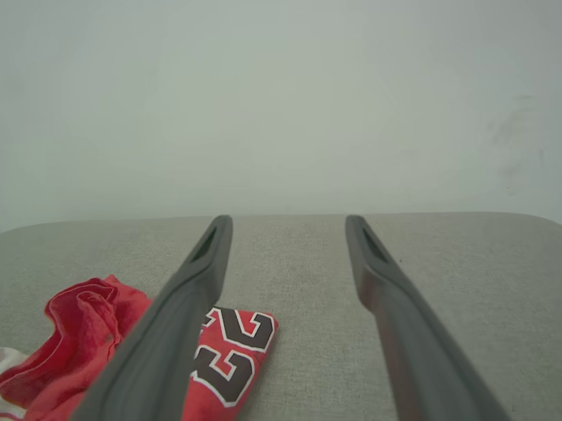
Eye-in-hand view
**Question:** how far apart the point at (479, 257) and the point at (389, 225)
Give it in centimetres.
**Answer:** 13.0

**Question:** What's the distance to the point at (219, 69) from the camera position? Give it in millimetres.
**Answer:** 605

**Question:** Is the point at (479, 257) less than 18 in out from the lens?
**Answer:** Yes

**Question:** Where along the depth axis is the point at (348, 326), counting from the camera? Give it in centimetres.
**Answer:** 26.5

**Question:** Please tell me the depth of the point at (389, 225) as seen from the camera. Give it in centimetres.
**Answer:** 44.3

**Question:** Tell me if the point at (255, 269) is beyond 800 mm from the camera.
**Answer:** No

